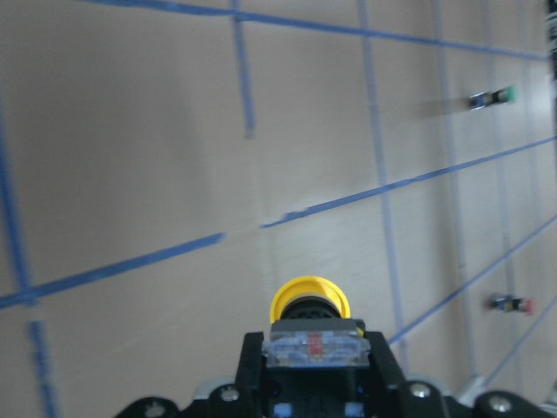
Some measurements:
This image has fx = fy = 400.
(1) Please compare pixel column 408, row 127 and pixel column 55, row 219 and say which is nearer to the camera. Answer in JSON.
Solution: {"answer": "pixel column 55, row 219"}
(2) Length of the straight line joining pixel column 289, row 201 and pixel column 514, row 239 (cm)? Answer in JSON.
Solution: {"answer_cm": 55.4}
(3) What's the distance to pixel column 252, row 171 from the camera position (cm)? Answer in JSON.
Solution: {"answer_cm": 42.0}
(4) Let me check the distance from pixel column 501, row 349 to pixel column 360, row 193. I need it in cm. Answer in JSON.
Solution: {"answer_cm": 45.3}
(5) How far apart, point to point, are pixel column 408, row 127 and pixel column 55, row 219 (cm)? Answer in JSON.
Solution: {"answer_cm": 47.1}
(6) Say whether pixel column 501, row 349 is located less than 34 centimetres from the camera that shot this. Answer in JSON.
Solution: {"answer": false}
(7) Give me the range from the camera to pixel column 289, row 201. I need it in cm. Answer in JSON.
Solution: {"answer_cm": 44.9}
